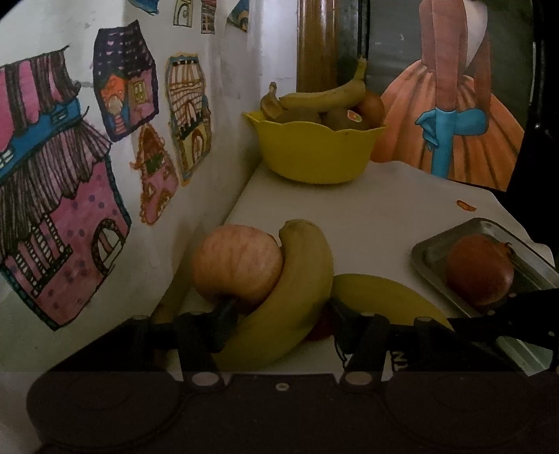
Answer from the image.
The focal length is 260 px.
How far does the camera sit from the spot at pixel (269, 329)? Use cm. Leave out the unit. 13.9
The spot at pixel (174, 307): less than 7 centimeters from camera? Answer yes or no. No
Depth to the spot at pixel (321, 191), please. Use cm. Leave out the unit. 36.9
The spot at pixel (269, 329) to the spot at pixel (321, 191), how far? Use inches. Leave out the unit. 10.5
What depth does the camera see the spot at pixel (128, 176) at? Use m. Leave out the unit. 0.121
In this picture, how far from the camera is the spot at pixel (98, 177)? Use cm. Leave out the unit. 10.0
